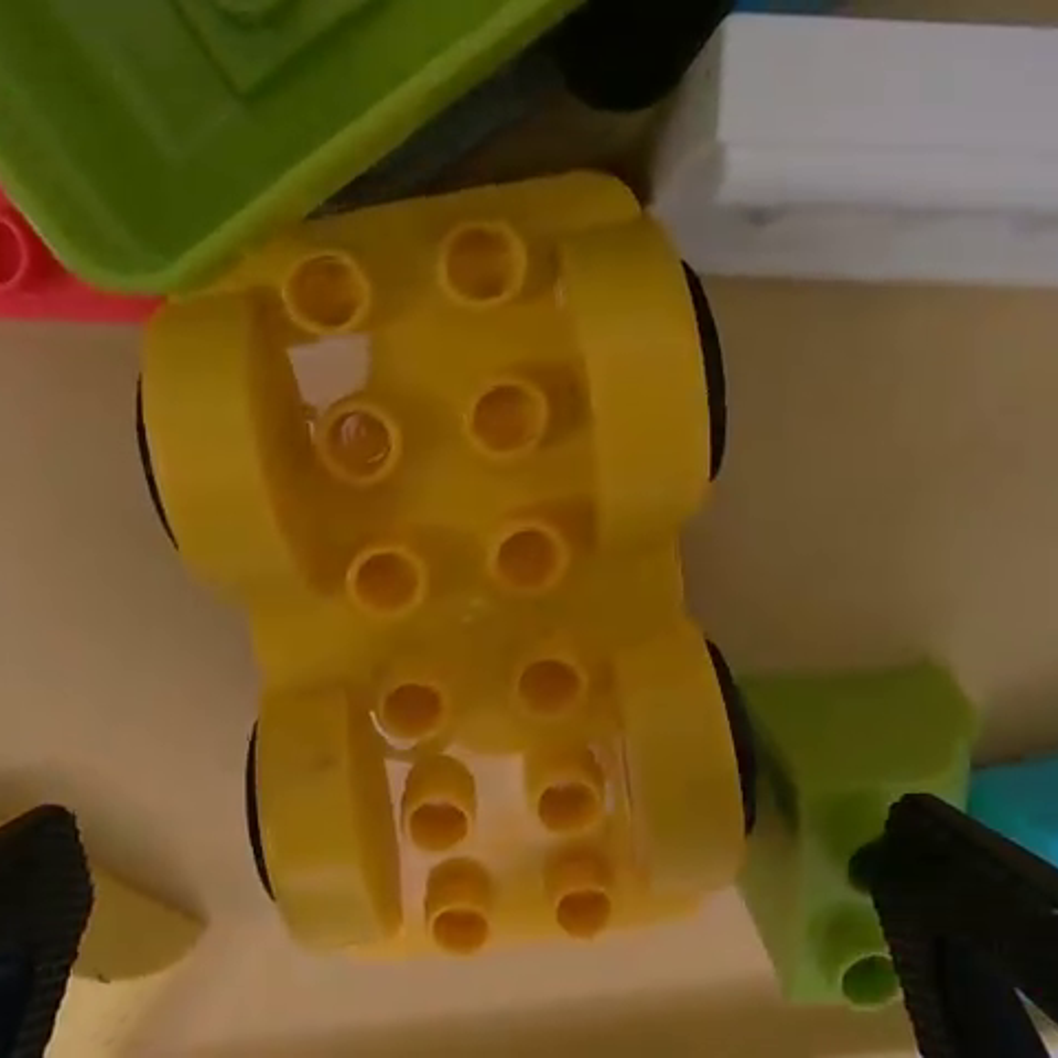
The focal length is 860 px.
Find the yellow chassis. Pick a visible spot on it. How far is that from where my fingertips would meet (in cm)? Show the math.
Where the fingertips would meet: pixel (484, 849), depth ≈ 9.5 cm
Yellow chassis: pixel (474, 585), depth ≈ 9.7 cm
Forward = object depth - fingertip depth = 9.7 - 9.5 = 0.2 cm
Right of the fingertips ≈ -0.1 cm
Down from the fingertips ≈ -2.9 cm
Total distance = sqrt(forward^2 + right^2 + down^2) = sqrt(0.2^2 + (-0.1)^2 + (-2.9)^2) = 2.9 cm
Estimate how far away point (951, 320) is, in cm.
11.5
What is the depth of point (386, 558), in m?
0.096
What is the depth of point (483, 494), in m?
0.093
